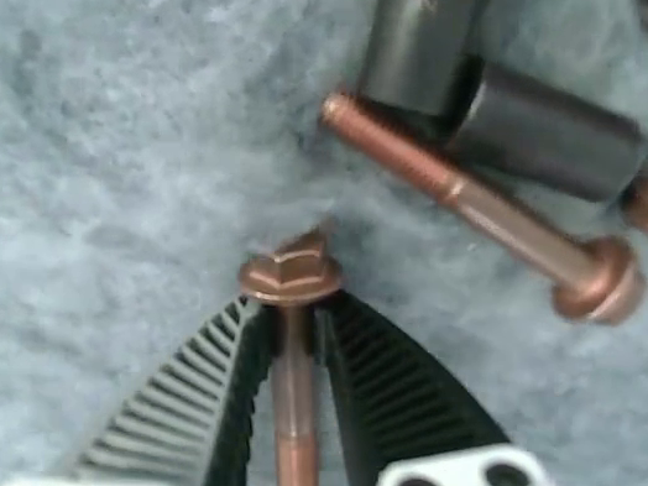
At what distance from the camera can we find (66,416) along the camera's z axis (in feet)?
0.42

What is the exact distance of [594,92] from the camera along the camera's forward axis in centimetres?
10.7

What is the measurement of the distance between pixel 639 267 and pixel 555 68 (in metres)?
0.04

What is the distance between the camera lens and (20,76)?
0.10 meters

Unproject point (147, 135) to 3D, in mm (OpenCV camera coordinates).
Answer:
(-33, -20, 105)

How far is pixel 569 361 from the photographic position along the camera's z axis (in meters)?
0.13

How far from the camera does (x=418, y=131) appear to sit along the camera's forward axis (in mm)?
106

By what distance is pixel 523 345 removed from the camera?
0.13m

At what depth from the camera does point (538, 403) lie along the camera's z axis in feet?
0.45

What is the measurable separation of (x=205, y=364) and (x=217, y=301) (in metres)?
0.02

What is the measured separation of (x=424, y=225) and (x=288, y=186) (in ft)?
0.10

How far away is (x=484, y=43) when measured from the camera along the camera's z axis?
103 mm

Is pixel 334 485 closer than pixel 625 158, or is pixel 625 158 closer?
pixel 625 158

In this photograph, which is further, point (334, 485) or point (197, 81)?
point (334, 485)

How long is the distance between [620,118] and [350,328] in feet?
0.21

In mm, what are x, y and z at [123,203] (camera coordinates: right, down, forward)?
(-39, -8, 110)

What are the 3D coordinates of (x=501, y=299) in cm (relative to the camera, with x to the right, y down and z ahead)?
(3.9, 1.3, 12.2)

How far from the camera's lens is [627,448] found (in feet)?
0.47

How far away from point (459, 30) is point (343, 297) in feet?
0.18

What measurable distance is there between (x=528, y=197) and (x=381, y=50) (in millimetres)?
46
